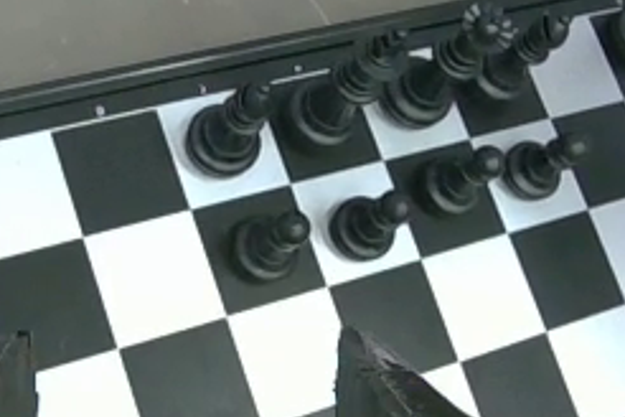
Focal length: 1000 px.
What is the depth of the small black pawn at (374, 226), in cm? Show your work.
True size ≈ 2.3 cm
Edge pixels: (332, 233), (404, 222)
Size in the image = √((404 − 332)² + (233 − 222)²) = 73 px
Depth = focal length × true size / size in the image = 1000 × 2.3 / 73 = 31.5 cm
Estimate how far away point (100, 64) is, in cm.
34.2
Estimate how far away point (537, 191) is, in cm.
34.0
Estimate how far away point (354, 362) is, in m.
0.132
